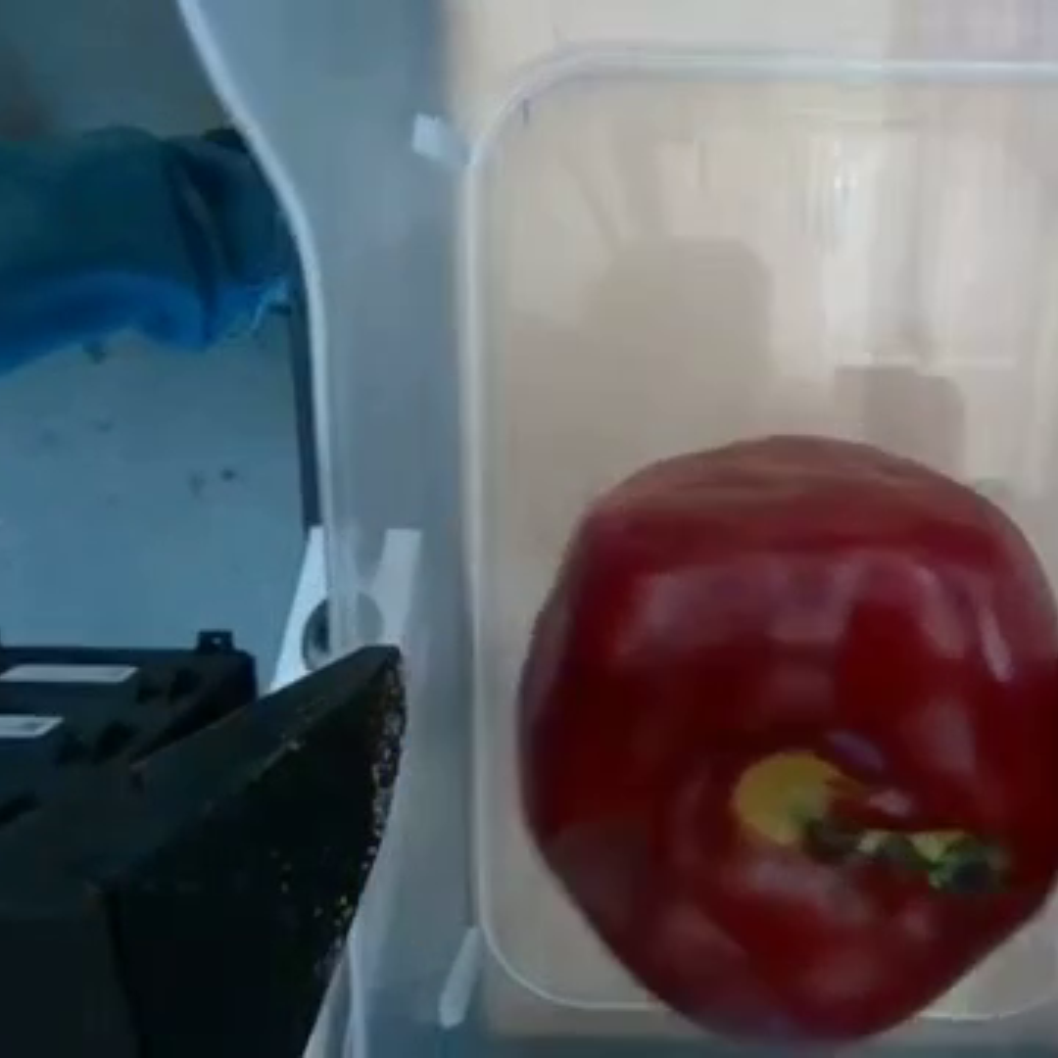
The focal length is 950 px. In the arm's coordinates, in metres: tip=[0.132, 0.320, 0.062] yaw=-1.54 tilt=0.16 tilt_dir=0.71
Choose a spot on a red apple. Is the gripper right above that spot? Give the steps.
Red apple: pixel (800, 733)
Going straight down, the gripper lands at: (738, 688)
Offset right in the image ~ 0.007 m
Offset up in the image ~ -0.001 m
Image right, in the arm's axes = (cos(yaw), sin(yaw)) = (cos(-1.54), sin(-1.54)) = (0.031, -1.000)
Image up, in the arm's axes = (-sin(yaw), cos(yaw)) = (1.000, 0.031)
Move = offset right * image right + offset up * image up = 0.007 * (0.031, -1.000) + (-0.001) * (1.000, 0.031) = (-0.001, -0.007) m
New position = tip + move = (0.132, 0.320) + (-0.001, -0.007) = (0.131, 0.313) m
Length of the move = sqrt((-0.001)**2 + (-0.007)**2) = 0.007 m
Lined up (within 0.02 m)? 0.007 < 0.02, so yes
